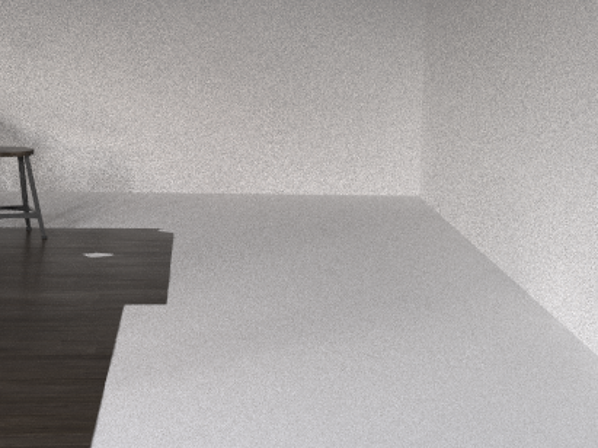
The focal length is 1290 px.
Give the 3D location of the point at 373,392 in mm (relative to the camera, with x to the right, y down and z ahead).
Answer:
(281, 635, 4846)

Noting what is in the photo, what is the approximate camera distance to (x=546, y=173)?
624 cm

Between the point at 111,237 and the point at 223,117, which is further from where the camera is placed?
the point at 223,117

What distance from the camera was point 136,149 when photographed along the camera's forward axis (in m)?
9.68

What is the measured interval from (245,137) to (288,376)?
4860 mm

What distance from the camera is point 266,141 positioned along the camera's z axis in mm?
9751

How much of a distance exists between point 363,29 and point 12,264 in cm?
367

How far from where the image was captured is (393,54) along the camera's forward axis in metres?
9.71

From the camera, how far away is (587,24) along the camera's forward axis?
5597 mm

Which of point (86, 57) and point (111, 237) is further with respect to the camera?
point (86, 57)

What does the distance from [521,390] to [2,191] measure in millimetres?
5706

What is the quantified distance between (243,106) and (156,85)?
65 cm

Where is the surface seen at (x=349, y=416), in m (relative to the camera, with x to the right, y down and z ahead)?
(0.18, 0.68, 4.55)

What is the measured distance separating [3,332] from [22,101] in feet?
13.8

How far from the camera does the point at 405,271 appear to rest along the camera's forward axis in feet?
23.2

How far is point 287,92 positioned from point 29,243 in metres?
2.75

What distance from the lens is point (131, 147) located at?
968 cm

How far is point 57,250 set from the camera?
7.46m

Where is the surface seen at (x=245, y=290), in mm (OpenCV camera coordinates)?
(-267, 334, 6537)

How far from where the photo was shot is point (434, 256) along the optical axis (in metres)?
7.49
